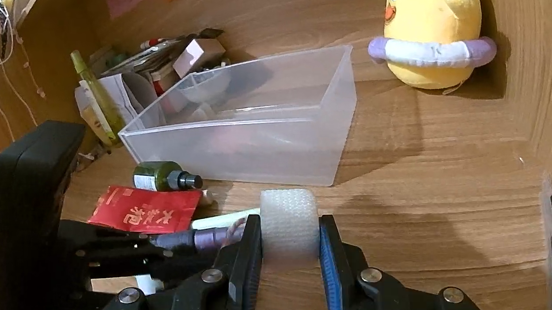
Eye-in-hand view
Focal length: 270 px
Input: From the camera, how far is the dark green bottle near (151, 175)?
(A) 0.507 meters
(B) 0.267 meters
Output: B
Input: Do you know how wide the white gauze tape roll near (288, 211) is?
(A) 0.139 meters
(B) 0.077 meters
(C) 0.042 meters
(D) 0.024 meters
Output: D
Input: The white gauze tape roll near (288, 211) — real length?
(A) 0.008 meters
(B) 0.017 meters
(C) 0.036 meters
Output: C
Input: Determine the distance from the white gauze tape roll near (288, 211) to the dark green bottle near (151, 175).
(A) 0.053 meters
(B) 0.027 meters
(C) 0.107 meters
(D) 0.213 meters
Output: D
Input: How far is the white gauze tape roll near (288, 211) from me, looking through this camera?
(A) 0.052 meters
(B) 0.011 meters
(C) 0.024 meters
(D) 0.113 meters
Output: D
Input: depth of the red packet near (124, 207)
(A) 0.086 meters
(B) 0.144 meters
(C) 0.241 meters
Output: C
